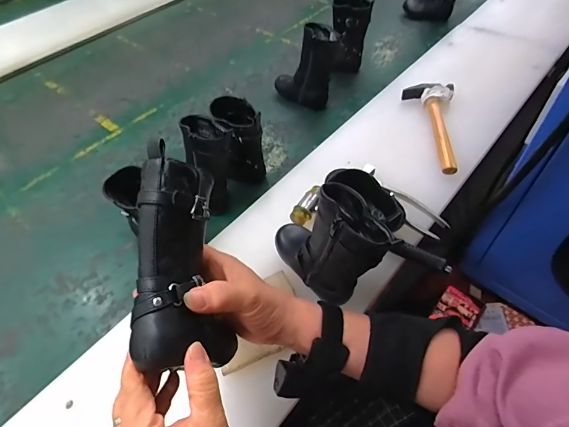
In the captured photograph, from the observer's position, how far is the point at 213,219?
2.110 ft

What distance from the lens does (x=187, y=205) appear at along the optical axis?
30.0cm

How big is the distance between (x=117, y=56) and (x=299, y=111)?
612 millimetres

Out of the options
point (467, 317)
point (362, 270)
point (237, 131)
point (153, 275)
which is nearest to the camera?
point (153, 275)

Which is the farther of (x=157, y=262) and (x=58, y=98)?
(x=58, y=98)

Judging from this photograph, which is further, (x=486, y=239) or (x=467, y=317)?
(x=467, y=317)

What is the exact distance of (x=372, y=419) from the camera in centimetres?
46.8

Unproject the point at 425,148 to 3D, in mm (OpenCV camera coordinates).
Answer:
(249, -116, 648)

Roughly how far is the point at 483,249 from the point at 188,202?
55.1 cm

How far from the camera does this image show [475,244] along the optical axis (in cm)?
64.7

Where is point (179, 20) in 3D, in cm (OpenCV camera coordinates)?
(-33.3, -61.1, 116.1)

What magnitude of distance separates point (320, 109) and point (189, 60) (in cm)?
42.7

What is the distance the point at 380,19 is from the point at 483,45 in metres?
0.430

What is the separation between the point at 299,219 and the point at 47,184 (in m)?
0.532

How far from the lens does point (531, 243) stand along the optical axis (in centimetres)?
56.3

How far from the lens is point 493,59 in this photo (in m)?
0.775

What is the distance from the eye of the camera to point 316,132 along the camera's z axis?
80.0 centimetres

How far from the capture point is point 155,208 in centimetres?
28.1

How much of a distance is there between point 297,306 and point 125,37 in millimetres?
1121

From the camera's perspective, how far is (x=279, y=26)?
1.118 metres

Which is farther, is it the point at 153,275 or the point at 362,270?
the point at 362,270

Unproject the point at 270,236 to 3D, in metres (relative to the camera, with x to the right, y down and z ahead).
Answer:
(-0.021, 0.035, 0.562)

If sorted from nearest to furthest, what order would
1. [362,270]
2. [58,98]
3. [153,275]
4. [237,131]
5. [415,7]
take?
[153,275], [362,270], [237,131], [58,98], [415,7]
